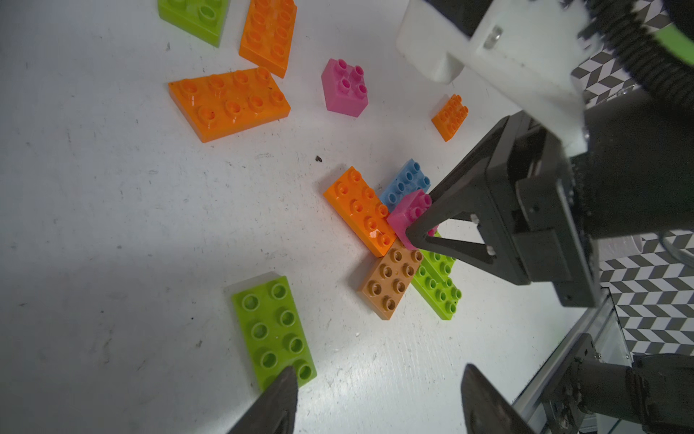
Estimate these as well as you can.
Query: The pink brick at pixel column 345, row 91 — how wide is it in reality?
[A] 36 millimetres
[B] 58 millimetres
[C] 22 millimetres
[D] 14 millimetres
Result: [A] 36 millimetres
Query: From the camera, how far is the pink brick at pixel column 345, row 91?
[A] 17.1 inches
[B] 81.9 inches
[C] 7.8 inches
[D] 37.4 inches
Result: [C] 7.8 inches
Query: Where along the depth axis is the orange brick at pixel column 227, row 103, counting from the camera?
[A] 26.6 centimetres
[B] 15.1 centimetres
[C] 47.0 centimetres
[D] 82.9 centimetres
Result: [B] 15.1 centimetres
